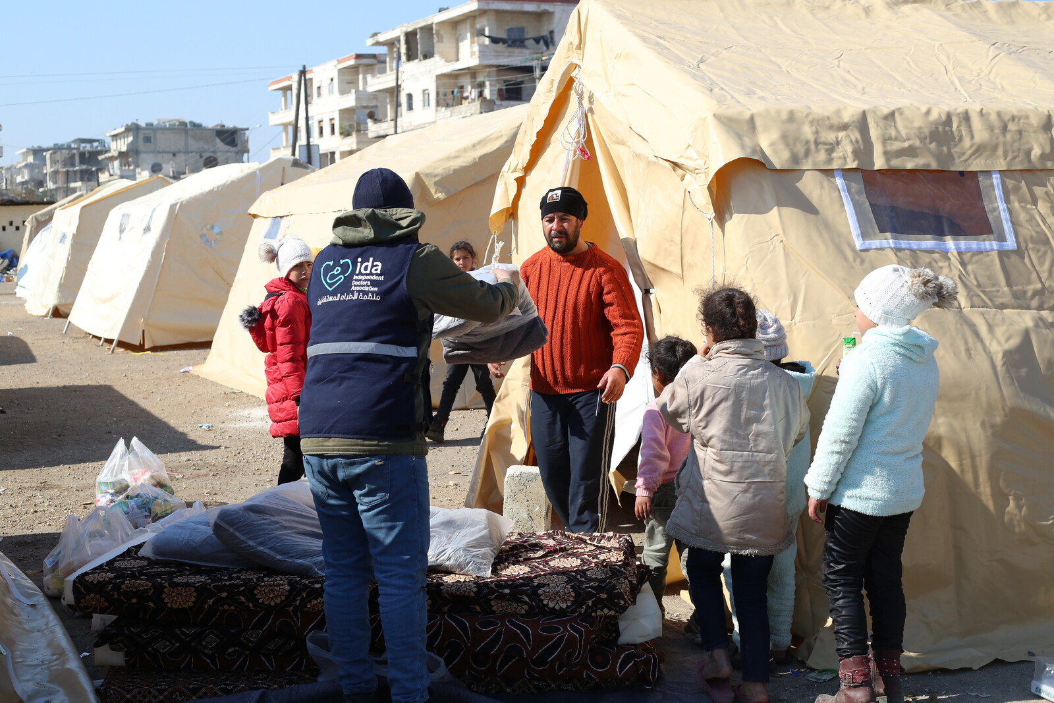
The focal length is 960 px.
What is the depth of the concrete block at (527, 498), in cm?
518.0
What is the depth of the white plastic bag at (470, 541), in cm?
398.8
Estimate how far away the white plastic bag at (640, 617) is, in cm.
375.6
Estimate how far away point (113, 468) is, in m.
5.36
